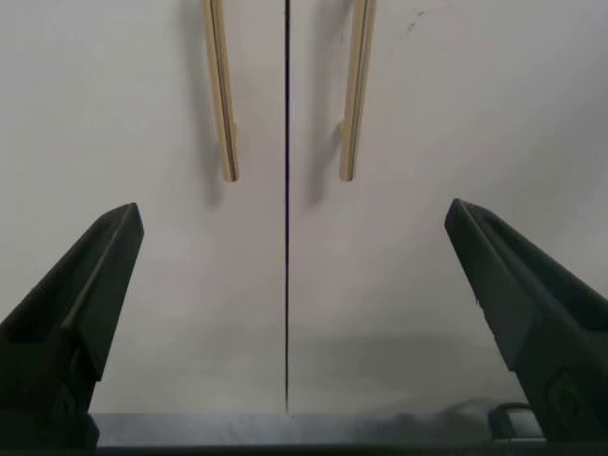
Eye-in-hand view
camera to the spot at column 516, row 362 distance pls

About 99 mm

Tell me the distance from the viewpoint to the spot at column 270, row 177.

About 291 mm

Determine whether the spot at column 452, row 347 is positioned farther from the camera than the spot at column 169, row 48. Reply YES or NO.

YES

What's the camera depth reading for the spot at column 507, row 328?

About 102 mm

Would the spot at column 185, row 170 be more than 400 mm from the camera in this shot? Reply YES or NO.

NO

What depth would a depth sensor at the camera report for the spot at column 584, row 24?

About 236 mm

